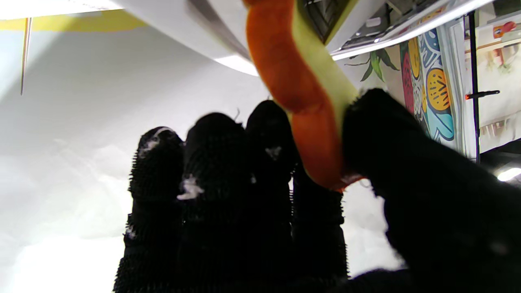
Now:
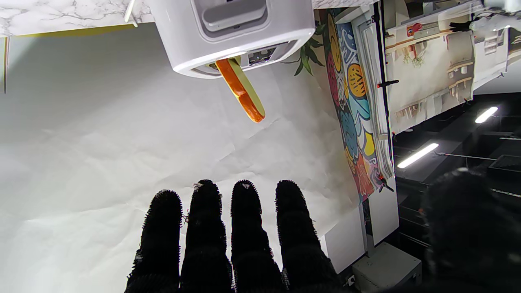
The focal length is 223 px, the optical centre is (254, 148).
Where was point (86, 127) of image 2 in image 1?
[102, 139]
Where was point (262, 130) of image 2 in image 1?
hidden
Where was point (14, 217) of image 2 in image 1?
[13, 241]
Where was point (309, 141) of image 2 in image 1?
hidden
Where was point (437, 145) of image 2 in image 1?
[520, 170]
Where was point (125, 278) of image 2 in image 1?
out of view
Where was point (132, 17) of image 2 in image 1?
out of view
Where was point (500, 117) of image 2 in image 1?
out of view
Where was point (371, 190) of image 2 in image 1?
hidden
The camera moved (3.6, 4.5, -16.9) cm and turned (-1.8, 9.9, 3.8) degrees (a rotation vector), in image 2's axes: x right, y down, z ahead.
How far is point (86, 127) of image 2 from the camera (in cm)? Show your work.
In image 1: (102, 139)
Lens distortion: small
With the camera's turn undone = (102, 139) rotated by (1.8, -9.9, -3.8) degrees = (37, 143)
Shift in x = 37 - 86 = -49 px
Pixels from centre = 37 - 254 = -217 px
Depth = (focal length * move right - pixels from centre * move ahead) / shift = (223 * 3.6 - (-217) * (-16.9)) / (-49) = (802.8 - 3667.3) / (-49) = -2864.5 / (-49) = 58.5 cm
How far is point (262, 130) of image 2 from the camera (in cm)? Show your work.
In image 1: hidden, so can't triangulate
Depth ≈ 86.2 cm
